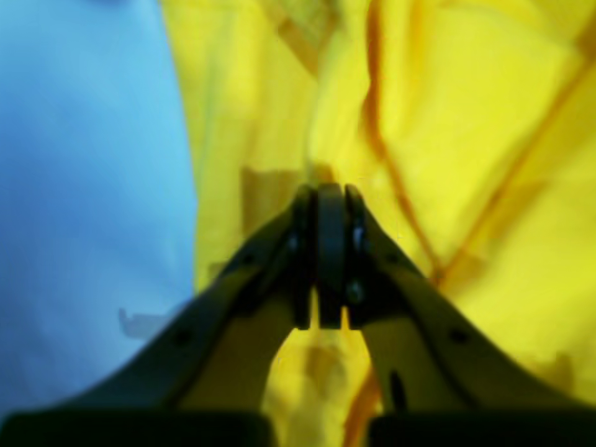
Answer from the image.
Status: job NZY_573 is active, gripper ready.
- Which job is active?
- The active job is NZY_573.
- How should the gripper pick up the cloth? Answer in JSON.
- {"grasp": "pinch a raised fold", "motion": "lift slowly", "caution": "avoid snagging the fabric"}
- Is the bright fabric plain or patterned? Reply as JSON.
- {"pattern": "plain"}
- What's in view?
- A rumpled yellow cloth on a light blue surface, with a dark gripper in front of it.
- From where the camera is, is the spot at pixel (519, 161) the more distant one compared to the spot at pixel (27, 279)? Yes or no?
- No.
